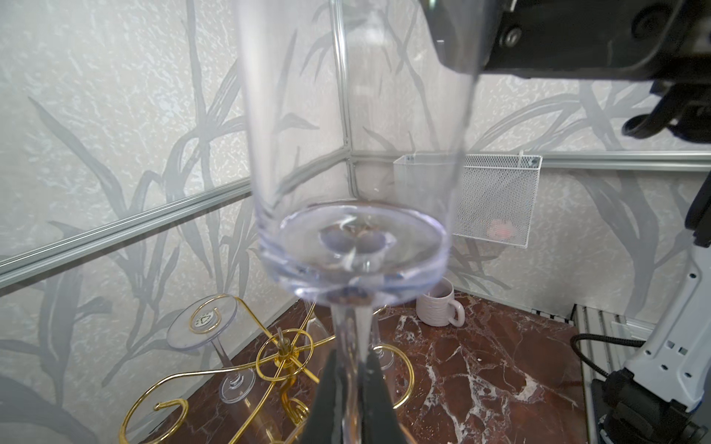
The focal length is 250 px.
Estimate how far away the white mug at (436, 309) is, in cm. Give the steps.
Physical size: about 10.7 cm
Edges: (419, 318), (456, 300)
Apparent size = sqrt((456 - 419)^2 + (318 - 300)^2) = 41 px
Distance = focal length * physical size / apparent size = 250 * 10.7 / 41 = 65.2 cm
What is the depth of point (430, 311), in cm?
64.2
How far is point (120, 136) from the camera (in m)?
0.451
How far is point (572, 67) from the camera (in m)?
0.089
